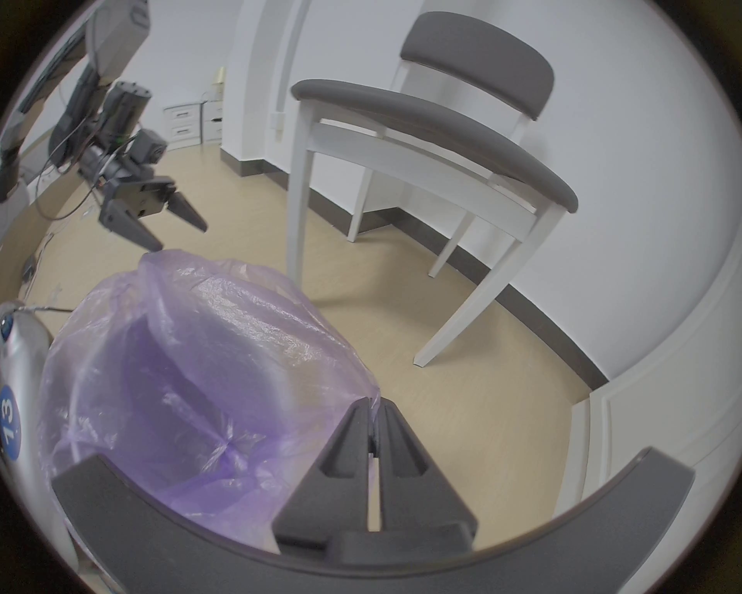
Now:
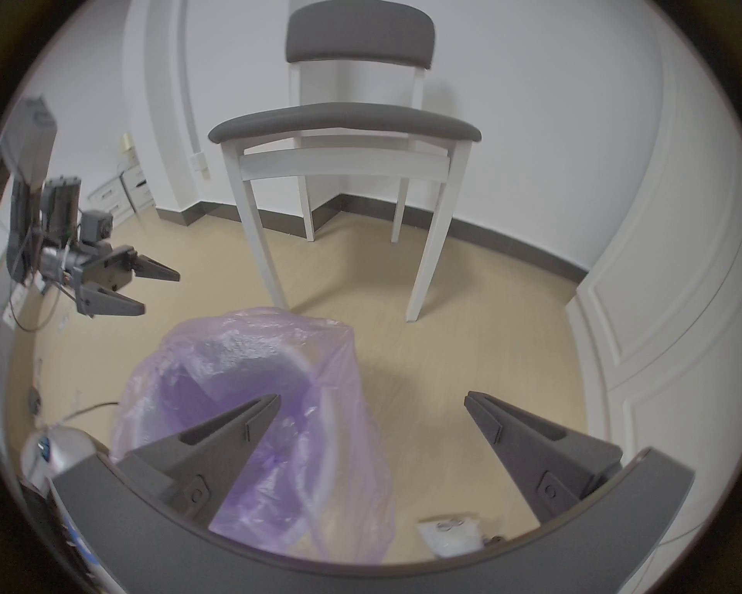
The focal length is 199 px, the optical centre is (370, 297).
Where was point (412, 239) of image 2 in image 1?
[450, 281]
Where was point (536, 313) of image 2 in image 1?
[543, 404]
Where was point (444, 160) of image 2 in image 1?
[529, 216]
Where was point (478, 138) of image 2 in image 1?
[573, 209]
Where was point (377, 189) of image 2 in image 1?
[435, 217]
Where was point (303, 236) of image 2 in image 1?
[344, 233]
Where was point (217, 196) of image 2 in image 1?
[280, 160]
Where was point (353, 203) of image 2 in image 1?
[406, 222]
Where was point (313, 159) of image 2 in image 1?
[392, 156]
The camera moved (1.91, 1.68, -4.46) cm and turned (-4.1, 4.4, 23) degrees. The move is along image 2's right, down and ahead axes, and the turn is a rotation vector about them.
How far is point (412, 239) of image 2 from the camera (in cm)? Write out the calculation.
In image 1: (450, 281)
Lens distortion: small
Without the rotation = (450, 281) rotated by (4.1, -4.4, -23) degrees = (419, 241)
Parallax in x = 419 − 412 = 7 px, too small to triangulate
Estimated depth ≈ 79.3 cm
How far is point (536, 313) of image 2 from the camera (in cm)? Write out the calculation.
In image 1: (543, 404)
Lens distortion: too large to triangulate
Estimated depth ≈ 55.9 cm
